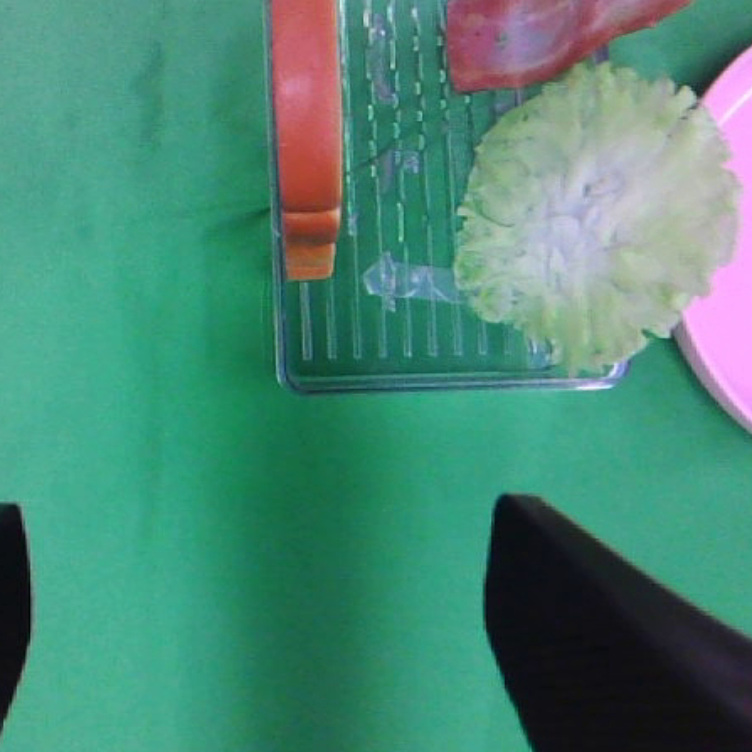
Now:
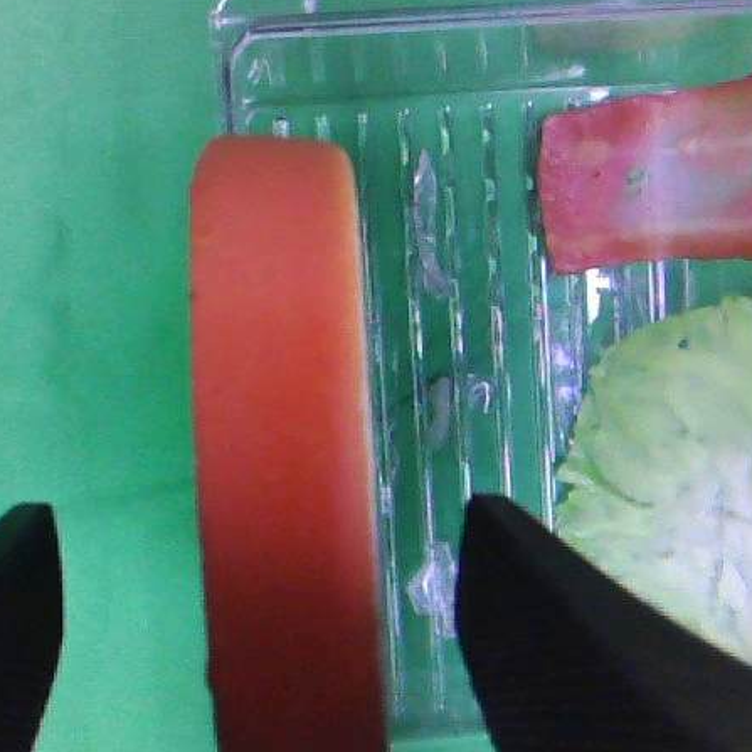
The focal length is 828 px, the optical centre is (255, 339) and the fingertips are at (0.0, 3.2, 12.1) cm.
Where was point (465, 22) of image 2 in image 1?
out of view
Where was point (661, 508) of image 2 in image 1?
[518, 226]
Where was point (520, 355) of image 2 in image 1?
[434, 142]
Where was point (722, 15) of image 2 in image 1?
out of view
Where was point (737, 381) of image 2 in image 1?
[552, 131]
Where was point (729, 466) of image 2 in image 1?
[551, 185]
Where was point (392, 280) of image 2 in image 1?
[357, 92]
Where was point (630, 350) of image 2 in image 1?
[498, 131]
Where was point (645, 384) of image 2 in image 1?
[506, 150]
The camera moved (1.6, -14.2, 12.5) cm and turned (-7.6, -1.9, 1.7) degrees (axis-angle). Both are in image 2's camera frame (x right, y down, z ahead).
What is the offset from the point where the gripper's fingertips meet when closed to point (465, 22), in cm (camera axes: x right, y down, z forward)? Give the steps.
Same point in image 1: out of view, so can't triangulate
Depth by eye ≈ 17.9 cm
Right of the camera = (x − centre x) × depth / focal length = (465 − 255) × 17.9 / 828 = 4.5 cm
Down from the camera = (y − centre y) × depth / focal length = (22 − 339) × 17.9 / 828 = -6.9 cm
Offset = (right, down, depth) − fingertips = (4.5, -6.9, 17.9) − (0.0, 3.2, 12.1) = (4.5, -10.1, 5.8) cm
If I closed now, would that point be between the fingertips? no
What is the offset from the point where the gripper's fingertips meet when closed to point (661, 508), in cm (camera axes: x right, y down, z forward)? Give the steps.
Same point in image 1: (518, 226)
Lens distortion: small
Corrected for the turn = (518, 226) rotated by (7.6, 1.9, -1.7) degrees = (551, 101)
Parallax in y = 101 − 508 = -407 px
Pixels from centre = 101 − 339 = -238 px
Depth = (focal length × move down − pixels from centre × move ahead) / parallax = (828 × (-14.2) − (-238) × 12.5) / (-407) = (-11757.6 − (-2975)) / (-407) = -8782.6 / (-407) = 21.6 cm
Right of the camera = (x − centre x) × depth / focal length = (661 − 255) × 21.6 / 828 = 10.6 cm
Down from the camera = (y − centre y) × depth / focal length = (508 − 339) × 21.6 / 828 = 4.4 cm
Offset = (right, down, depth) − fingertips = (10.6, 4.4, 21.6) − (0.0, 3.2, 12.1) = (10.6, 1.2, 9.5) cm
If I closed now, would that point be between the fingertips? no
